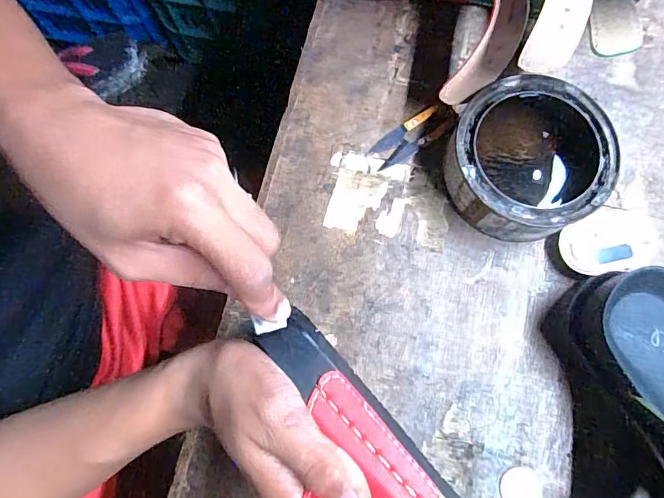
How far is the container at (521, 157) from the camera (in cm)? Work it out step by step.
Endpoints: (443, 156), (620, 156)
Actual size ≈ 12.3 cm
Apparent size = 620 - 443 = 177 px
Focal length ≈ 450 px
Depth = focal length · actual size / apparent size = 450 · 12.3 / 177 = 31.3 cm
